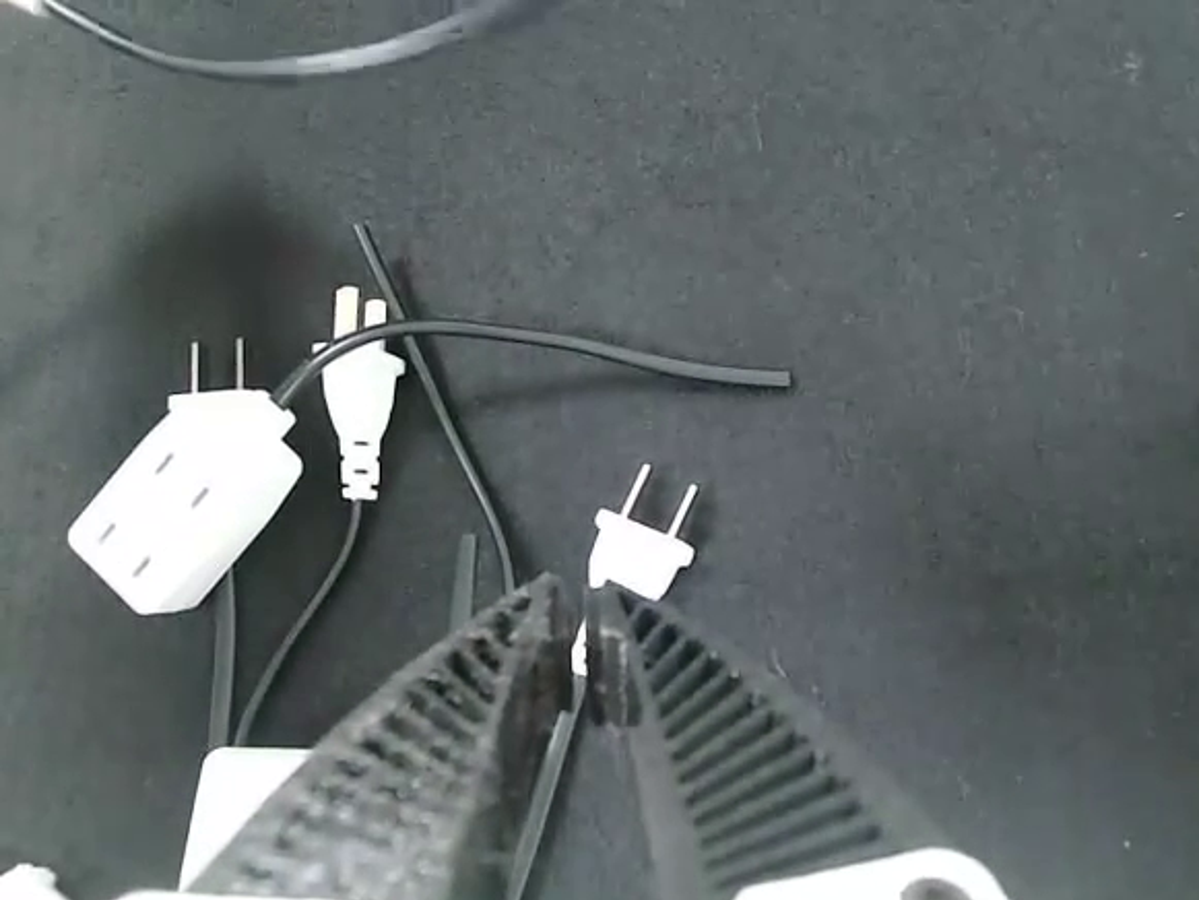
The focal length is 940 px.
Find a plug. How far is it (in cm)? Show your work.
Position in the image: (203, 484)
Opposite edges: (120, 598), (260, 391)
Size in the image = sqrt((260 - 120)^2 + (598 - 391)^2) = 250 px
Physical size: about 5.8 cm
Distance = focal length * physical size / size in the image = 940 * 5.8 / 250 = 21.8 cm
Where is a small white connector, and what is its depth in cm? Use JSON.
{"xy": [360, 380], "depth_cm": 23.3}
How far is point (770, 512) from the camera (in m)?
0.228
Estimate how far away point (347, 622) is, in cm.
23.2
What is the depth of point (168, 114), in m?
0.277
